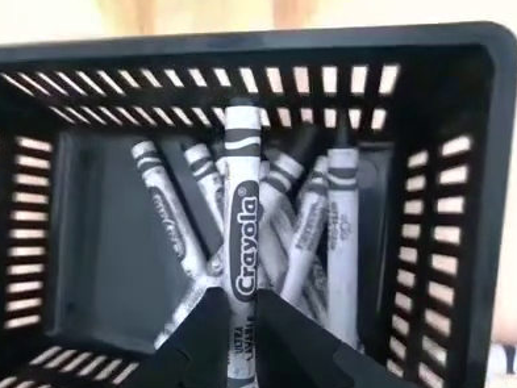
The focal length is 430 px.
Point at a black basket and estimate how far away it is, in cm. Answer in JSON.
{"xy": [50, 276], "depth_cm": 17.1}
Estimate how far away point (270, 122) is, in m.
0.138
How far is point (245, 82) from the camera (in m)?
0.117
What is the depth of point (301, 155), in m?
0.134
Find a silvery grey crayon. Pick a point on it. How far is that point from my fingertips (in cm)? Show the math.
Where the fingertips would meet: at (247, 304), depth ≈ 10.9 cm
Silvery grey crayon: at (182, 236), depth ≈ 15.3 cm
Ahead = object depth − fingertip depth = 15.3 − 10.9 = 4.4 cm
Right of the fingertips ≈ -1.9 cm
Down from the fingertips ≈ -1.7 cm
Total distance = √(ahead² + right² + down²) = √(4.4² + (-1.9)² + (-1.7)²) = 5.1 cm
